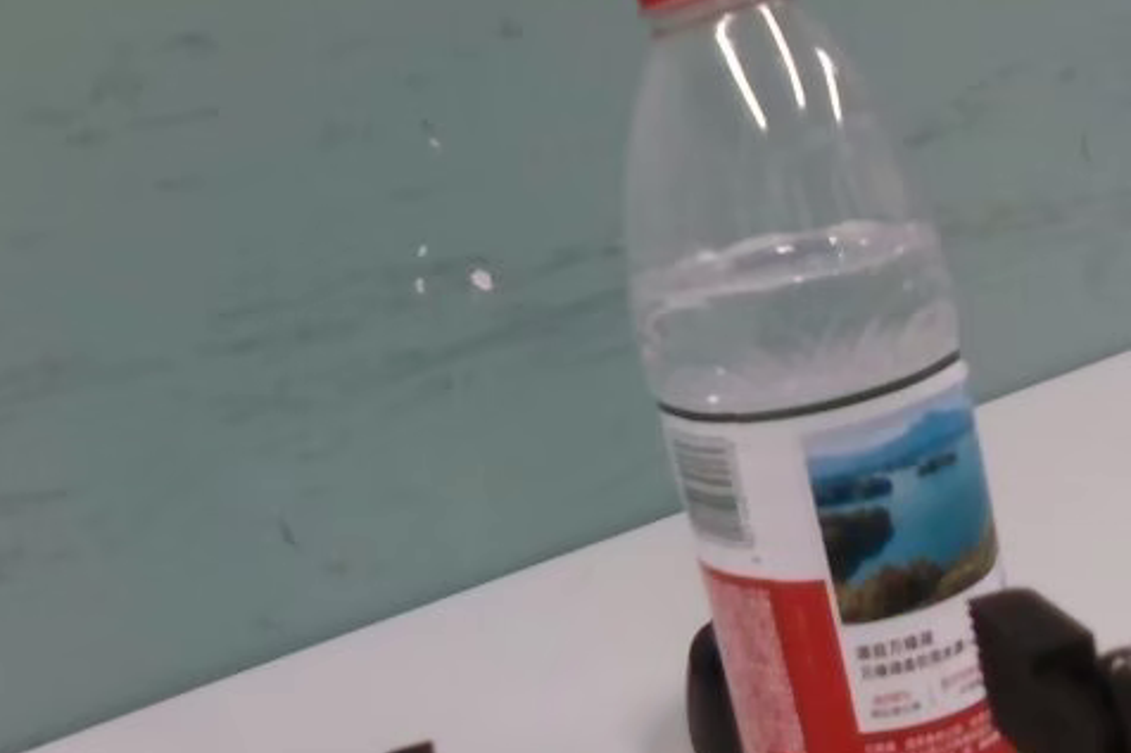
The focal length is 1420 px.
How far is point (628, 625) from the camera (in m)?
0.522
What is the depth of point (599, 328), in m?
0.599
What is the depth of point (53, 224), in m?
0.525
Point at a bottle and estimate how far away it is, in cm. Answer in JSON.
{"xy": [790, 286], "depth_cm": 27.7}
